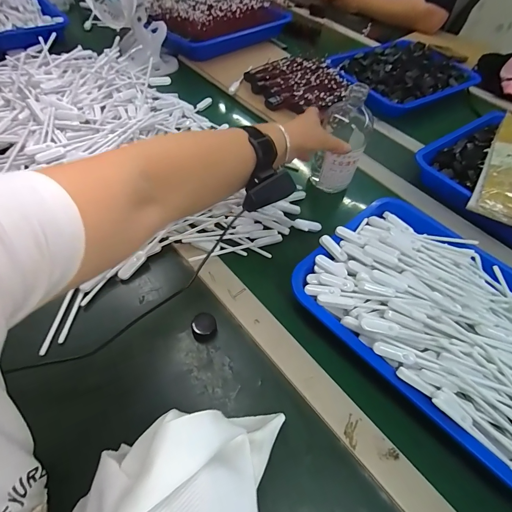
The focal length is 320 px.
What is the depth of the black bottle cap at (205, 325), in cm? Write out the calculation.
Edges: (203, 312), (203, 342)
Physical size ≈ 3.6 cm
Apparent size = 342 - 312 = 30 px
Distance = focal length × physical size / apparent size = 320 × 3.6 / 30 = 38.4 cm
